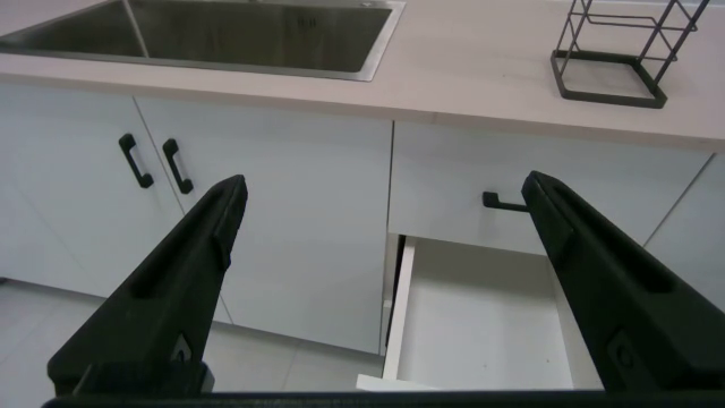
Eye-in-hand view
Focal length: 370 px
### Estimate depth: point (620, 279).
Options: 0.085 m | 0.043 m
0.085 m

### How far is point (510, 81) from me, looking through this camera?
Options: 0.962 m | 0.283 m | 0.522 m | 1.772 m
0.522 m

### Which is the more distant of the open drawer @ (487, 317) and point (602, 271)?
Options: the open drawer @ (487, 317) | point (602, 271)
the open drawer @ (487, 317)

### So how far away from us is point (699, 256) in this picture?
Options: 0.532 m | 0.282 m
0.532 m

